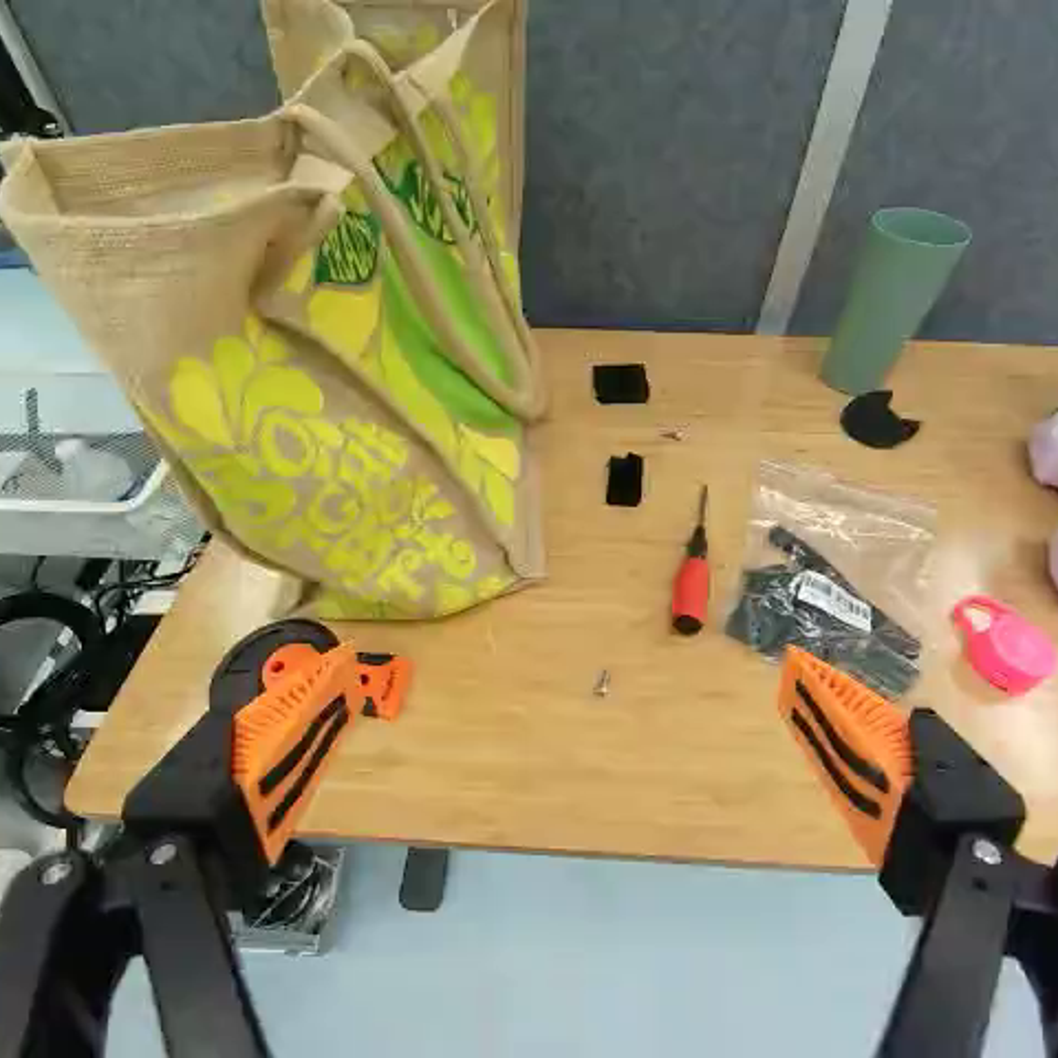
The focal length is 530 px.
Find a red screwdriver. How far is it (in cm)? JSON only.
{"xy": [693, 578], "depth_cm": 40.9}
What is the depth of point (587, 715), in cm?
36.7
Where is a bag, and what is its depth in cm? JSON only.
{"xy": [292, 281], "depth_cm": 24.5}
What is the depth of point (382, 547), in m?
0.34
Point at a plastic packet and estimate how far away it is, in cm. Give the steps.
Pixel: (836, 552)
Edges: (744, 560), (925, 597)
Apparent span = √((925 − 744)² + (597 − 560)²) = 185 px
Physical span ≈ 14.5 cm
Depth = focal length × physical span / apparent span = 530 × 14.5 / 185 = 41.5 cm
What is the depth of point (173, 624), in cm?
40.8
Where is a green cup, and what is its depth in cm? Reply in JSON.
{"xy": [913, 247], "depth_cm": 47.1}
